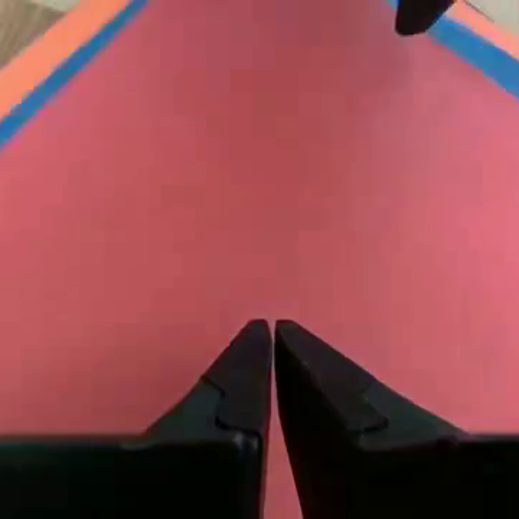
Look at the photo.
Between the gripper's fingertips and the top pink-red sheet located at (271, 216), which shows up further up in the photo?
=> The top pink-red sheet located at (271, 216).
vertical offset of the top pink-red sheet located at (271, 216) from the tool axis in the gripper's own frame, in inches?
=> 0.8 in up.
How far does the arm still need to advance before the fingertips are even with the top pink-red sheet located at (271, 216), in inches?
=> Roughly 1.5 in.
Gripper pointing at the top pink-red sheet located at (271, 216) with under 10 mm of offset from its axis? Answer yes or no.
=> no
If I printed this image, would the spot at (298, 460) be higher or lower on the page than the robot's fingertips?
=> Lower.
